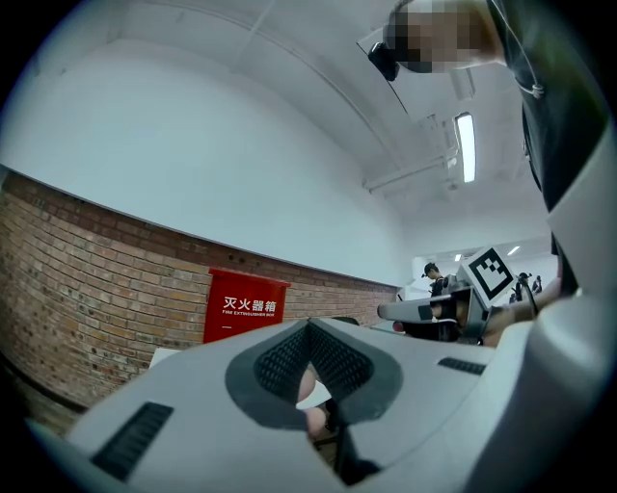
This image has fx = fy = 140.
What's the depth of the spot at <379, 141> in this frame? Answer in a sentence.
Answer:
That's 1.59 metres.
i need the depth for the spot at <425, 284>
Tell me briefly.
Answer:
About 2.93 metres from the camera.
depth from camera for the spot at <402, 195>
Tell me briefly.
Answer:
Around 2.56 metres.
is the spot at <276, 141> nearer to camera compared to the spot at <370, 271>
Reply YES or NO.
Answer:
YES.
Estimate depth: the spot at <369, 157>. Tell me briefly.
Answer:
Looks like 1.89 metres.
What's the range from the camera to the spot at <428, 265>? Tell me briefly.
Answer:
Around 1.91 metres.
